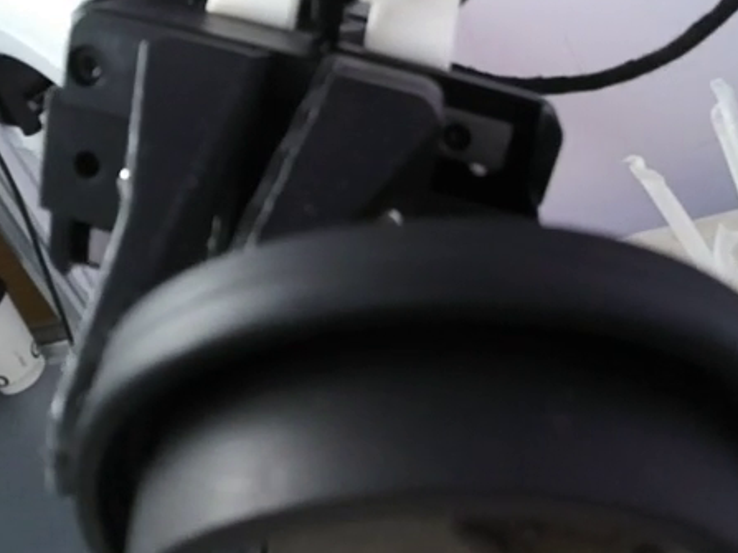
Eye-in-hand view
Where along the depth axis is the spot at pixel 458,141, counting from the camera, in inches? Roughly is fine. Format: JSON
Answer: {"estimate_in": 6}
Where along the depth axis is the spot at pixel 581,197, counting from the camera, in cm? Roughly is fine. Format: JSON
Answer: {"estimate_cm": 78}
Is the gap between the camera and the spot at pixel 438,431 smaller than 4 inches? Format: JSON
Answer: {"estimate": true}
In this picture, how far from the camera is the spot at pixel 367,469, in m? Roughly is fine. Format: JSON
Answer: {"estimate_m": 0.06}
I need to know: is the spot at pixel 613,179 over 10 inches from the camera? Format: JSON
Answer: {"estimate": true}
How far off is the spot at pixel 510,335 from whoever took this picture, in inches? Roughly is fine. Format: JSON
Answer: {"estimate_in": 3}
